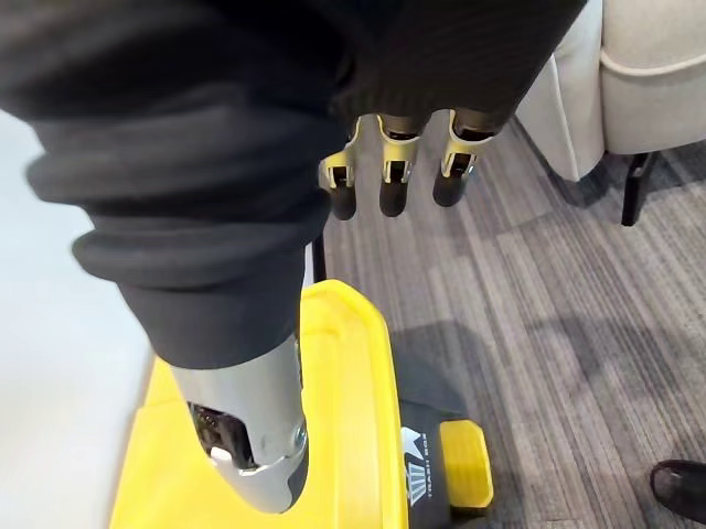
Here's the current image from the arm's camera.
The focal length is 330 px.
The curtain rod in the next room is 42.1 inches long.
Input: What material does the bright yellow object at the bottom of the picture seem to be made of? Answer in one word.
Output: Plastic
Input: Checking: how far is the yellow lid at 343,419 from my camera right now?
Output: 214 mm
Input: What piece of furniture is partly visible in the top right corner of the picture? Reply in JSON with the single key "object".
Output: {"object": "upholstered chair or sofa"}
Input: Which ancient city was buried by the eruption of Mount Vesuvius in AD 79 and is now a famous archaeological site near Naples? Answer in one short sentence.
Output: The city was Pompeii.
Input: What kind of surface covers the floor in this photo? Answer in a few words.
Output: Grey streaked carpet
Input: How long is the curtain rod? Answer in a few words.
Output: 42.1 inches
